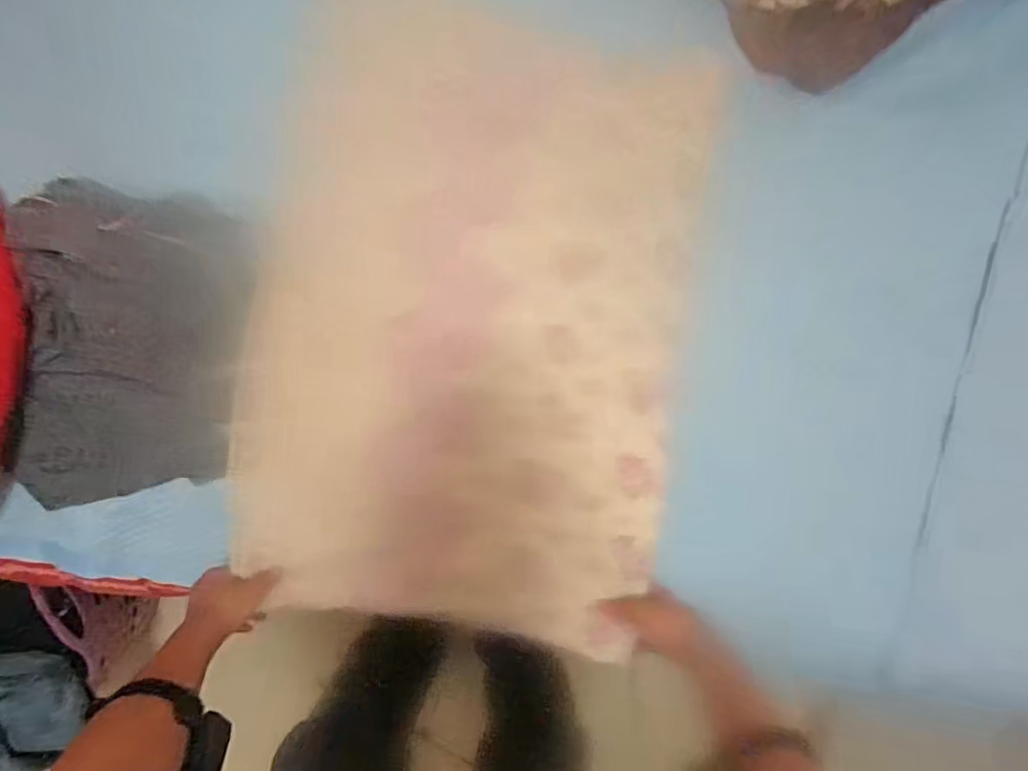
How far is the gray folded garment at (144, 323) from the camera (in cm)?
64.9
